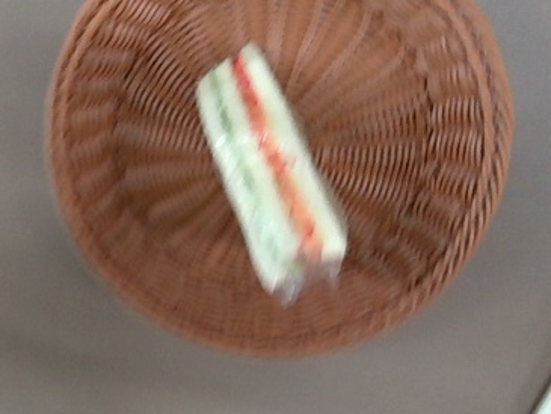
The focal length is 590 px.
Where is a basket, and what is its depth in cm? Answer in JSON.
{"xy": [165, 268], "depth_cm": 45.5}
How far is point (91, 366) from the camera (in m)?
0.53
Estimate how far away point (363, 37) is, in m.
0.38
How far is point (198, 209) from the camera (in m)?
0.45
